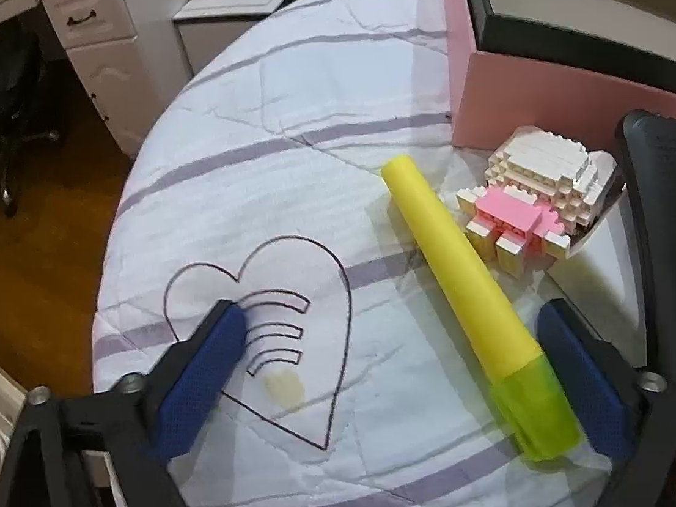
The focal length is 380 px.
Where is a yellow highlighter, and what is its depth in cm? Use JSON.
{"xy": [524, 388], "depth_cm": 8.3}
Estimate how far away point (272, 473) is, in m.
0.079
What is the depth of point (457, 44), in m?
0.154
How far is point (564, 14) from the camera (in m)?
0.231
